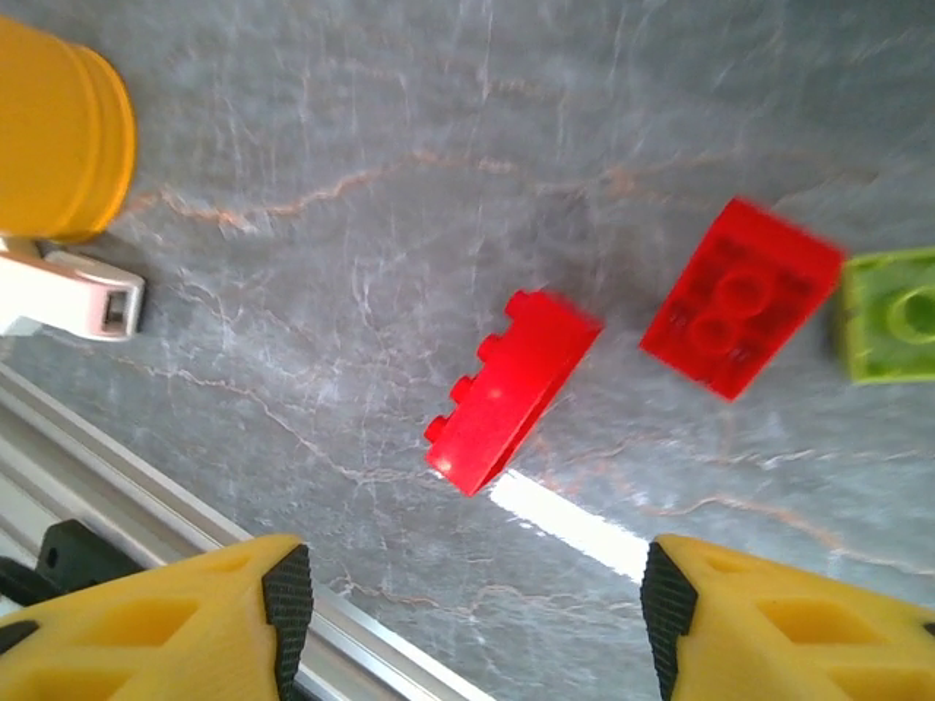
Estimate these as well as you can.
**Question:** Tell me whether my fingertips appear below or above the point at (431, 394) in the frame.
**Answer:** Below.

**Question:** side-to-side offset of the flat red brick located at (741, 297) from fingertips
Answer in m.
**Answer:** Right 0.070 m.

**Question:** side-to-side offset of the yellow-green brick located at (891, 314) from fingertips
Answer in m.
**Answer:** Right 0.103 m.

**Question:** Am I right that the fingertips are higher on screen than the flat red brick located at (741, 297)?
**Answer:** No.

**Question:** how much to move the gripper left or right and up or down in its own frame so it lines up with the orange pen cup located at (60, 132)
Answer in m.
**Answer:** Left 0.166 m, then up 0.050 m.

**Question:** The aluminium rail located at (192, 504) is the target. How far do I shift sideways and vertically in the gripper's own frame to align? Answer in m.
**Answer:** Left 0.128 m, then down 0.104 m.

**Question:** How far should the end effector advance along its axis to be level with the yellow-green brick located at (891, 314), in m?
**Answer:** 0.061 m.

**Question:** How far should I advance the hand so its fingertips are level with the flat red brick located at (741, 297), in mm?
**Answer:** 72 mm.

